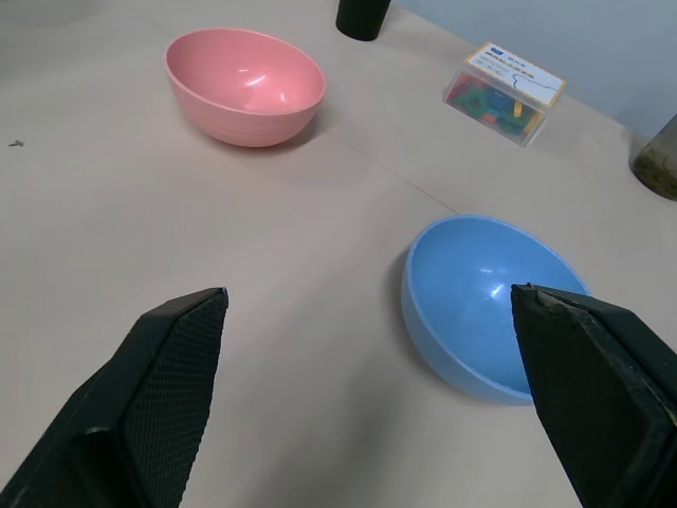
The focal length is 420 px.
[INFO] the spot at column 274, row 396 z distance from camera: 23.9 cm
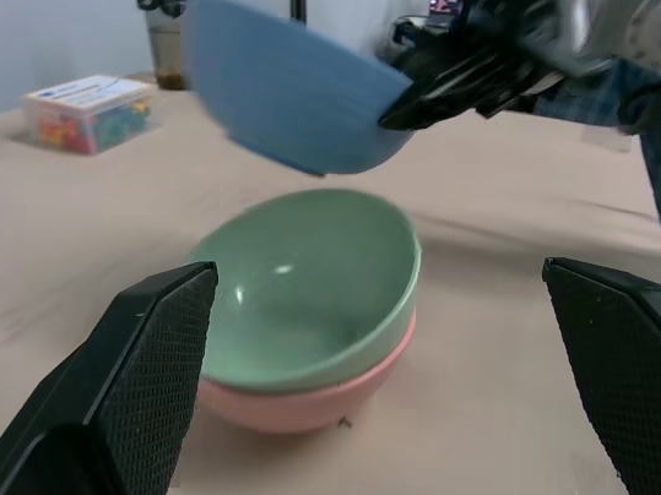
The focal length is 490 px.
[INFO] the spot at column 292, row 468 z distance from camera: 23.5 cm
